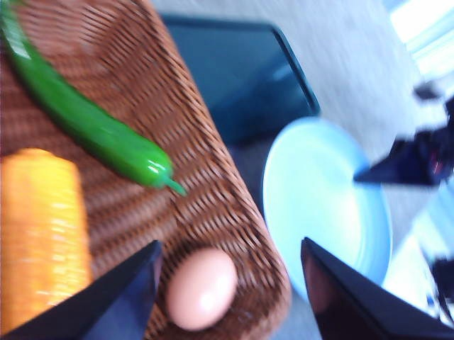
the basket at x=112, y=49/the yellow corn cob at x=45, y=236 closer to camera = The yellow corn cob
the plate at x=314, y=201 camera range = 390 mm
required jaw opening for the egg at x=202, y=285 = 46 mm
